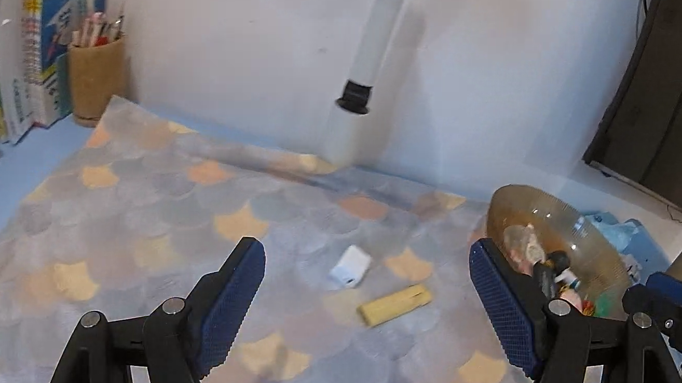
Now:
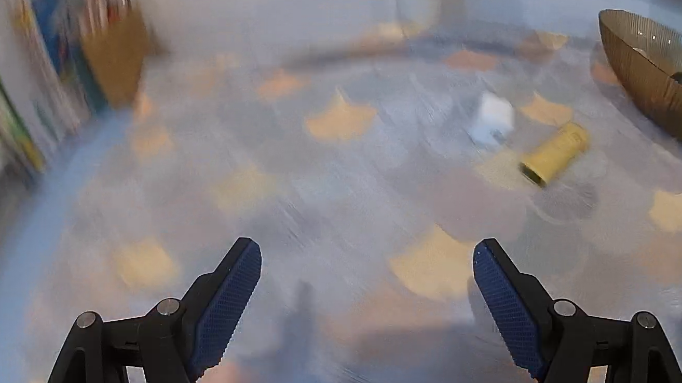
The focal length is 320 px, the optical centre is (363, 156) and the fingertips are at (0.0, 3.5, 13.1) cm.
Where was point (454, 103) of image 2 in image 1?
[328, 243]
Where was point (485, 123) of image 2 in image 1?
[343, 268]
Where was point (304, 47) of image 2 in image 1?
[238, 148]
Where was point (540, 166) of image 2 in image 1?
[372, 313]
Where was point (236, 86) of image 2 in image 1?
[176, 156]
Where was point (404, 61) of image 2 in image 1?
[309, 192]
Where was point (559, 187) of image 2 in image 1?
[384, 331]
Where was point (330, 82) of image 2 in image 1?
[246, 189]
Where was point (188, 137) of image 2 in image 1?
[126, 181]
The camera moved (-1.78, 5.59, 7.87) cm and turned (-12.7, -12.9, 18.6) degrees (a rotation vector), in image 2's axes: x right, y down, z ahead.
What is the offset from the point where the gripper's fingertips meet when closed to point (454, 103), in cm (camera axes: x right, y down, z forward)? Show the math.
In image 1: (328, 243)
Lens distortion: too large to triangulate
Depth ≈ 24.8 cm
Right of the camera ≈ 7.4 cm
Down from the camera ≈ -4.3 cm
Offset = (right, down, depth) - fingertips = (7.4, -4.3, 24.8) - (0.0, 3.5, 13.1) = (7.4, -7.8, 11.7) cm
Between the fingers? no
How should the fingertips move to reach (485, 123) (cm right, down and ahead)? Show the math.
In image 1: (343, 268)
Lens distortion: too large to triangulate
Depth ≈ 21.3 cm
Right of the camera ≈ 8.6 cm
Down from the camera ≈ -2.3 cm
Offset = (right, down, depth) - fingertips = (8.6, -2.3, 21.3) - (0.0, 3.5, 13.1) = (8.6, -5.8, 8.2) cm
Between the fingers? no
